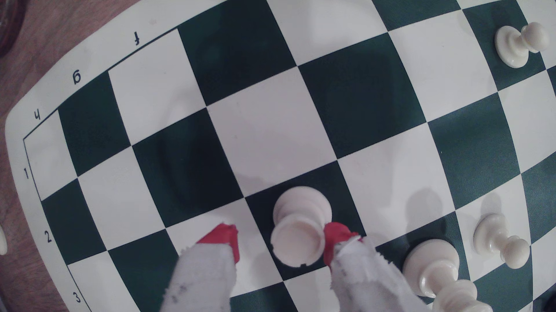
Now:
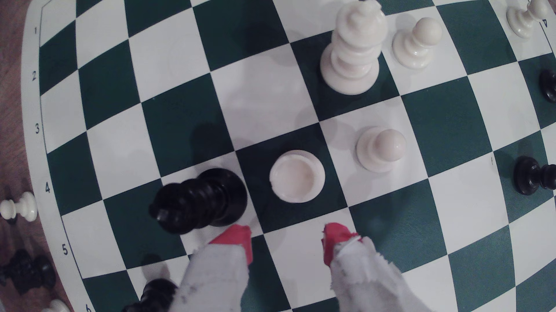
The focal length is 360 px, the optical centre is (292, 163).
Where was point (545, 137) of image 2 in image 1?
out of view
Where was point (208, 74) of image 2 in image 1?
[280, 284]
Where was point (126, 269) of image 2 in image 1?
out of view
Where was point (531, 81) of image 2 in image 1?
out of view
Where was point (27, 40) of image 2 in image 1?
[19, 183]
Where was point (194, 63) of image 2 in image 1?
[261, 272]
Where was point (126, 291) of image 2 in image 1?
out of view
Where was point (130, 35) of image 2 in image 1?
[164, 225]
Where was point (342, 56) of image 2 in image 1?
out of view
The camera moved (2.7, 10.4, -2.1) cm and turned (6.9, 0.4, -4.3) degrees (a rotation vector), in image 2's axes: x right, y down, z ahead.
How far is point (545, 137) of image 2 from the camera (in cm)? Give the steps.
Same point in image 1: out of view, so can't triangulate
Depth by eye ≈ 14.0 cm
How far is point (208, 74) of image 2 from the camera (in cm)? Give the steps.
Same point in image 1: (280, 284)
Lens distortion: too large to triangulate
Depth by eye ≈ 15.1 cm
